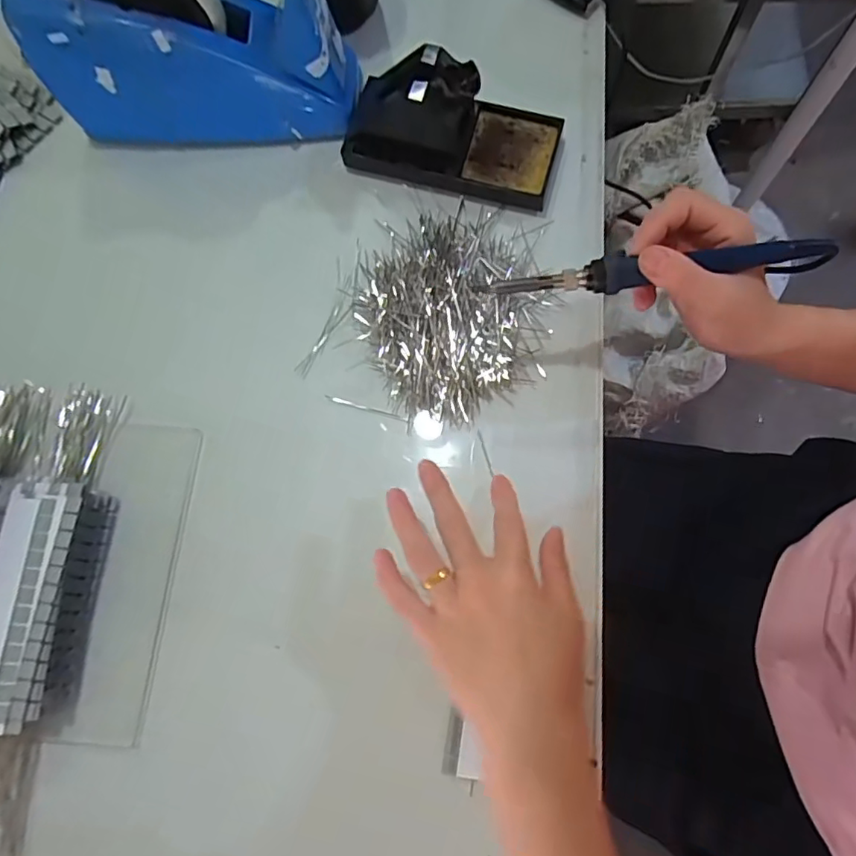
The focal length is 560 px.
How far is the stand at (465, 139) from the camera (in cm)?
40.8
